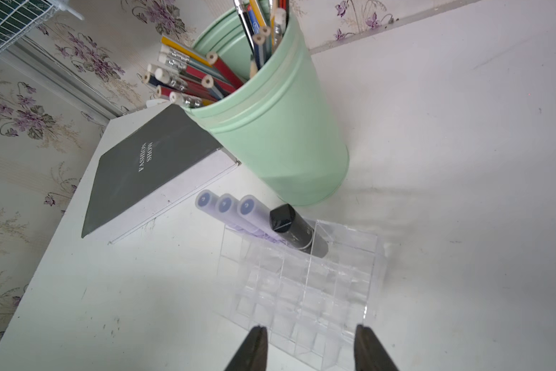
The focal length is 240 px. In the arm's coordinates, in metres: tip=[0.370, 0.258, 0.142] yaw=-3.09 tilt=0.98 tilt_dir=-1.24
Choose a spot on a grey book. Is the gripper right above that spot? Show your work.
Grey book: pixel (169, 158)
Going straight down, the gripper lands at: (367, 335)
Error right in the picture ~ -0.259 m
Error up in the picture ~ 0.212 m
Picture right, in the arm's axes = (cos(yaw), sin(yaw)) = (cos(-3.09), sin(-3.09)) = (-0.999, -0.052)
Picture up, in the arm's axes = (-sin(yaw), cos(yaw)) = (0.052, -0.999)
Move = error right * picture right + error up * picture up = -0.259 * (-0.999, -0.052) + 0.212 * (0.052, -0.999) = (0.270, -0.198) m
New position = tip + move = (0.370, 0.258) + (0.270, -0.198) = (0.640, 0.060) m
Length of the move = sqrt(0.270**2 + (-0.198)**2) = 0.335 m
Lined up (within 0.02 m)? 0.335 >= 0.02, so no
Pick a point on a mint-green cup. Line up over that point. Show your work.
Mint-green cup: pixel (274, 122)
Going straight down, the gripper lands at: (367, 335)
Error right in the picture ~ -0.033 m
Error up in the picture ~ 0.129 m
Picture right, in the arm's axes = (cos(yaw), sin(yaw)) = (cos(-3.09), sin(-3.09)) = (-0.999, -0.052)
Picture up, in the arm's axes = (-sin(yaw), cos(yaw)) = (0.052, -0.999)
Move = error right * picture right + error up * picture up = -0.033 * (-0.999, -0.052) + 0.129 * (0.052, -0.999) = (0.040, -0.127) m
New position = tip + move = (0.370, 0.258) + (0.040, -0.127) = (0.410, 0.131) m
Length of the move = sqrt(0.040**2 + (-0.127)**2) = 0.133 m
Lined up before the move (within 0.02 m)? 0.133 >= 0.02, so no
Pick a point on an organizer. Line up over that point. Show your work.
Organizer: pixel (293, 292)
Going straight down, the gripper lands at: (367, 335)
Error right in the picture ~ -0.070 m
Error up in the picture ~ 0.035 m
Picture right, in the arm's axes = (cos(yaw), sin(yaw)) = (cos(-3.09), sin(-3.09)) = (-0.999, -0.052)
Picture up, in the arm's axes = (-sin(yaw), cos(yaw)) = (0.052, -0.999)
Move = error right * picture right + error up * picture up = -0.070 * (-0.999, -0.052) + 0.035 * (0.052, -0.999) = (0.072, -0.031) m
New position = tip + move = (0.370, 0.258) + (0.072, -0.031) = (0.442, 0.227) m
Length of the move = sqrt(0.072**2 + (-0.031)**2) = 0.078 m
Lined up before the move (within 0.02 m)? 0.078 >= 0.02, so no
